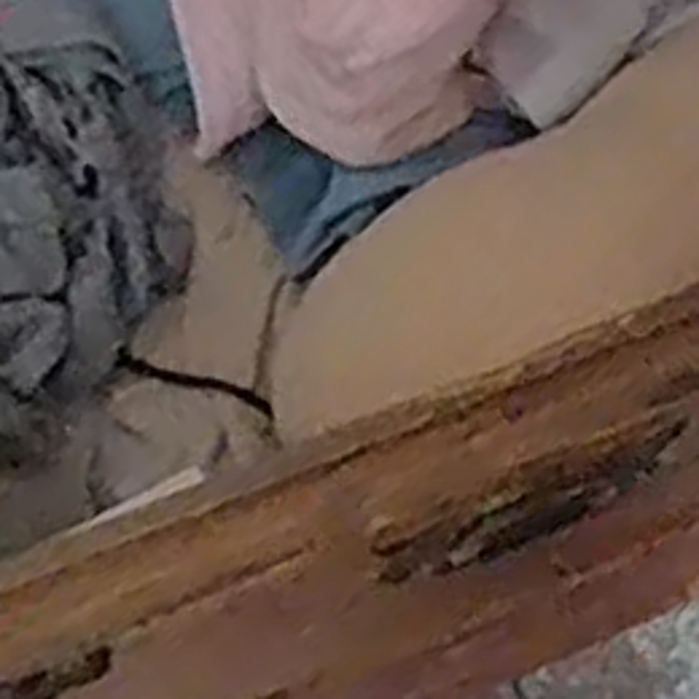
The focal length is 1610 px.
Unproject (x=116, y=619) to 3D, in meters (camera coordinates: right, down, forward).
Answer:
(-0.049, 0.057, 0.352)

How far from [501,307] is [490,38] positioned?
0.121 m

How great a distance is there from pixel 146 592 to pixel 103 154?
264mm

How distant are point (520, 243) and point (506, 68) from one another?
0.091m

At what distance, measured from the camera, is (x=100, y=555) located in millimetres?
345

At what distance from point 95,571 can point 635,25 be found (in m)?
0.322

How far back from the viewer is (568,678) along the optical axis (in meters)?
1.196

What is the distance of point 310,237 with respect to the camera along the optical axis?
57.3cm

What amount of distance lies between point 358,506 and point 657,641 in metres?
0.896

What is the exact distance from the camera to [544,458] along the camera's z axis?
14.20 inches

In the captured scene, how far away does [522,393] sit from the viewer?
34.8cm

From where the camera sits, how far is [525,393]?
0.349m

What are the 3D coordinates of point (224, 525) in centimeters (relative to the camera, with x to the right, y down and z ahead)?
(-2.6, 3.7, 35.0)

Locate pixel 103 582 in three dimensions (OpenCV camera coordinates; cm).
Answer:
(-5.1, 4.9, 34.9)

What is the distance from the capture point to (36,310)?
22.39 inches

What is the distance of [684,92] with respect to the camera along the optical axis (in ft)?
1.754

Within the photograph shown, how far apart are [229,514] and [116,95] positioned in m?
0.281

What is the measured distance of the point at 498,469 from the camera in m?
0.358

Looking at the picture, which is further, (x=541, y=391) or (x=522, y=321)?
(x=522, y=321)
